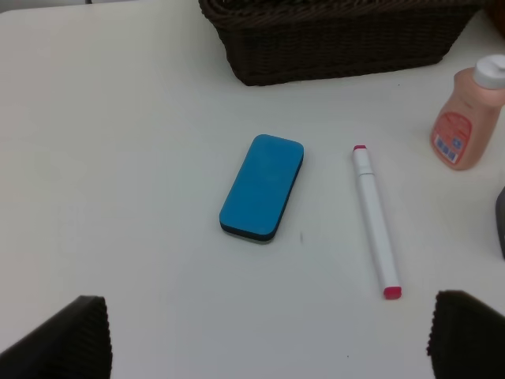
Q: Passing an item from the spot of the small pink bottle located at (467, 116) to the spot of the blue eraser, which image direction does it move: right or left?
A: left
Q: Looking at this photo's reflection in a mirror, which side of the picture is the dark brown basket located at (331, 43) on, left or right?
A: left
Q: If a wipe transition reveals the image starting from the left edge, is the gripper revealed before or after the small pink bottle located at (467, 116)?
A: before
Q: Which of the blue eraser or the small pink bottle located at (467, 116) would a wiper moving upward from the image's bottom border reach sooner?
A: the blue eraser
